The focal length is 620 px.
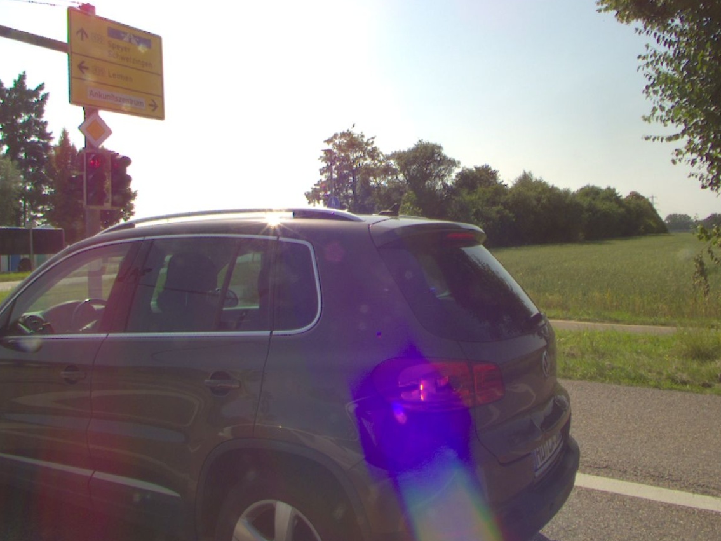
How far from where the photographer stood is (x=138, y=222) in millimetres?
3071

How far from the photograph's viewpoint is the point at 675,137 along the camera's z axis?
925cm

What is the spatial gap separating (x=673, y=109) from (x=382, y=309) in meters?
8.08

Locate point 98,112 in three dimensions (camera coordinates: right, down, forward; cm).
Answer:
(-593, -343, 1384)

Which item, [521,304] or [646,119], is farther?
[646,119]

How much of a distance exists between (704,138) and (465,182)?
41.6 metres

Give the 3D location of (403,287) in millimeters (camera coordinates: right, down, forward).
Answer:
(157, 58, 2342)

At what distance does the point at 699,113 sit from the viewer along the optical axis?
27.7 feet

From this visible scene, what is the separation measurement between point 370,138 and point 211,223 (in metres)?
70.6

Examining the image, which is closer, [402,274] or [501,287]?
[402,274]

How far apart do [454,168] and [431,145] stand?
2710mm

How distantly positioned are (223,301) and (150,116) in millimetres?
13439

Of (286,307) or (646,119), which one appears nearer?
(286,307)

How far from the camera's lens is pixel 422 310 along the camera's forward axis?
2.30 metres

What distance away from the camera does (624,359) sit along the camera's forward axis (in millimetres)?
8561

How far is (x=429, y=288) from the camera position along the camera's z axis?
2375 mm

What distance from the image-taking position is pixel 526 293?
120 inches

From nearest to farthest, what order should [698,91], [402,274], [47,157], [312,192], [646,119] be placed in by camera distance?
[402,274]
[698,91]
[646,119]
[47,157]
[312,192]

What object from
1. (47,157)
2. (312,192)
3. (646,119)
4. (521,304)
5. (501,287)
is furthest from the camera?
(312,192)

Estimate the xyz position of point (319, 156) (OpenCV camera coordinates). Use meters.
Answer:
(-4.90, -12.91, 73.22)

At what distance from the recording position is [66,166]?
56577 mm

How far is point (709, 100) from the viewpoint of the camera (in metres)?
8.28

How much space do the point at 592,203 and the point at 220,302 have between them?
82.6 meters
